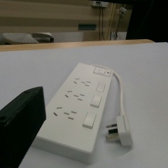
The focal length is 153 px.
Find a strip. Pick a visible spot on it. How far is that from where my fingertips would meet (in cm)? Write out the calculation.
Where the fingertips would meet: pixel (106, 94), depth: about 11.4 cm
Strip: pixel (76, 106), depth: about 23.9 cm
Ahead = object depth - fingertip depth = 23.9 - 11.4 = 12.5 cm
Right of the fingertips: about -3.7 cm
Down from the fingertips: about 2.8 cm
Straight-line distance = sqrt(ahead^2 + right^2 + down^2) = sqrt(12.5^2 + (-3.7)^2 + 2.8^2) = 13.3 cm
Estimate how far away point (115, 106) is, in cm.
29.1
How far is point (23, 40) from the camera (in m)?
1.730
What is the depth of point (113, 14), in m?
1.648
